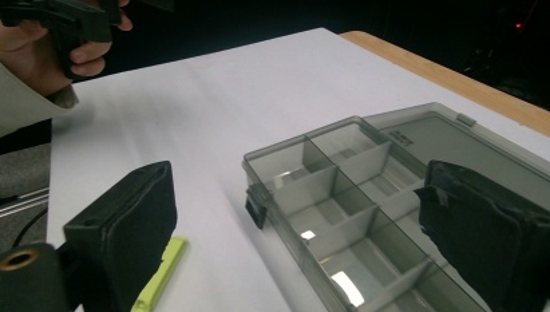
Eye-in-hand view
Judging by eye, the surface at [398, 285] is 0.178 m from the camera.
Measured from the camera, the surface at [307, 67] is 0.473 m away.
Depth comparison of the surface at [66, 141] and the surface at [418, 68]: the farther is the surface at [418, 68].
The camera sees the surface at [177, 71] at a depth of 0.471 m.
The surface at [141, 138] has a depth from the camera of 0.344 m.
From where the picture was taken, the surface at [103, 31] is about 0.213 m away.
